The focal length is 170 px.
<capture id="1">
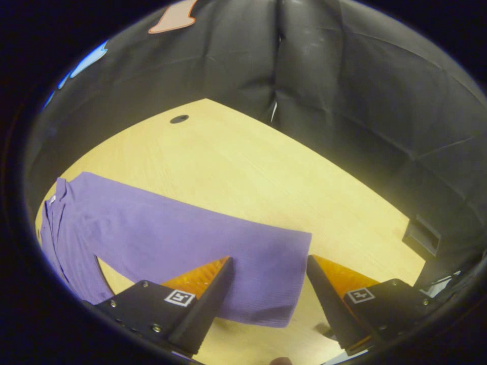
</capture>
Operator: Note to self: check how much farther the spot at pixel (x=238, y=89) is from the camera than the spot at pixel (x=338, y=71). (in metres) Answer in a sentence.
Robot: In this image, the spot at pixel (x=238, y=89) is behind the spot at pixel (x=338, y=71) by roughly 0.200 metres.
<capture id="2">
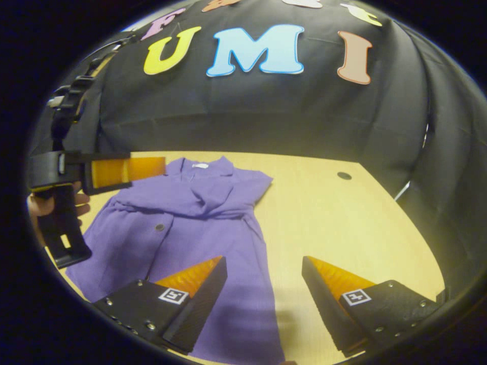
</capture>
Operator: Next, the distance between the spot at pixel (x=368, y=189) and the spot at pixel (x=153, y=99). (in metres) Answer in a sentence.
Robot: Between the spot at pixel (x=368, y=189) and the spot at pixel (x=153, y=99), the distance is 0.948 metres.
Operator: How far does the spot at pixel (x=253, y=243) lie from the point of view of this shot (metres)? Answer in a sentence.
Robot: From where the picture was taken, the spot at pixel (x=253, y=243) is about 0.250 metres away.
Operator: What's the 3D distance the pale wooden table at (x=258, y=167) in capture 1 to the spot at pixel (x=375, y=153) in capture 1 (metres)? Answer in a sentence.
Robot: A string stretched from the pale wooden table at (x=258, y=167) in capture 1 to the spot at pixel (x=375, y=153) in capture 1 would measure 0.360 metres.
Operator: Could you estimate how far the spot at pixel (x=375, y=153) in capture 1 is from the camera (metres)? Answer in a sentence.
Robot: The spot at pixel (x=375, y=153) in capture 1 lies at roughly 0.328 metres from the camera.
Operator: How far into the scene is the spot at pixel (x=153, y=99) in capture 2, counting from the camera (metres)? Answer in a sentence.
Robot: The spot at pixel (x=153, y=99) in capture 2 sits 0.577 metres from the camera.
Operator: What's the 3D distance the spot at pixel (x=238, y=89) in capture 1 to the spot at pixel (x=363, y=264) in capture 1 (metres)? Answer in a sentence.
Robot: Taking depth into account, the spot at pixel (x=238, y=89) in capture 1 and the spot at pixel (x=363, y=264) in capture 1 are 0.613 metres apart.
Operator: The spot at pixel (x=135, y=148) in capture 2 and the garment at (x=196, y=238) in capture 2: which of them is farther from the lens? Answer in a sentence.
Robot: When the spot at pixel (x=135, y=148) in capture 2 and the garment at (x=196, y=238) in capture 2 are compared by camera distance, the farther is the spot at pixel (x=135, y=148) in capture 2.
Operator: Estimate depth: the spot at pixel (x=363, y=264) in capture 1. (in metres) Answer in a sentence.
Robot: The distance from the camera to the spot at pixel (x=363, y=264) in capture 1 comes out to 0.110 metres.
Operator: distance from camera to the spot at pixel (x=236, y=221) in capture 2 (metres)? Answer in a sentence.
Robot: Measured from the camera, the spot at pixel (x=236, y=221) in capture 2 is 0.296 metres away.
